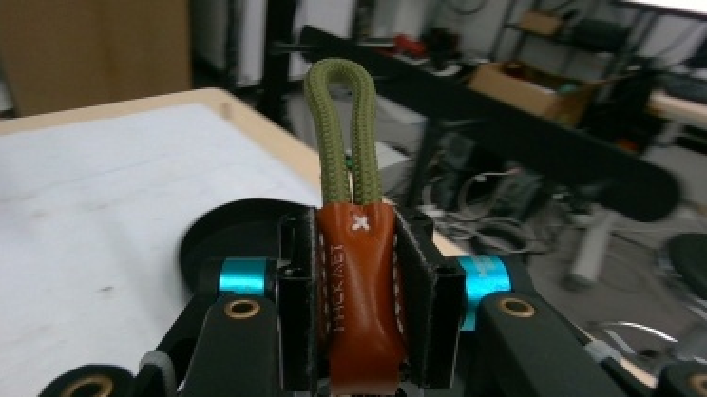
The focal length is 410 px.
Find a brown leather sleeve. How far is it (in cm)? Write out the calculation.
Position in the image: (363, 337)
Edges: (353, 206), (369, 393)
Size in pixels = sqrt((369 - 353)**2 + (393 - 206)**2) = 188 px
True size ~ 4.0 cm
Depth = focal length * true size / size in pixels = 410 * 4.0 / 188 = 8.7 cm
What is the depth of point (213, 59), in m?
2.41
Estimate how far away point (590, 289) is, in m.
1.43
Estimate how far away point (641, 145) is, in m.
2.17
